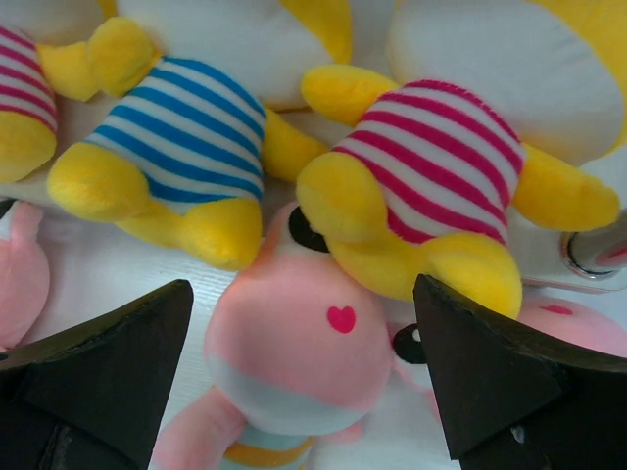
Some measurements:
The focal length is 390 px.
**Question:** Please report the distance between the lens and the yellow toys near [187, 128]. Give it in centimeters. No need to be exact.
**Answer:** 17 centimeters.

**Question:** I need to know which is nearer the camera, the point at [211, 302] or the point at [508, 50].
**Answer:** The point at [508, 50].

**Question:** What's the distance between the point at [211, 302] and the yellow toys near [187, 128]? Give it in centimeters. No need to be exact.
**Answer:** 15 centimeters.

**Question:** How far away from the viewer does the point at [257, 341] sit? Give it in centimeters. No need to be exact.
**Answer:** 17 centimeters.

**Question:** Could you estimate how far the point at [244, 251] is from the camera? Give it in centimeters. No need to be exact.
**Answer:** 17 centimeters.

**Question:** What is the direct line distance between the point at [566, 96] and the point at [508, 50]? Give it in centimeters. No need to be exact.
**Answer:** 3 centimeters.

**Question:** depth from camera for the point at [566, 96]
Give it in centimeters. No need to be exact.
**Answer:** 15 centimeters.

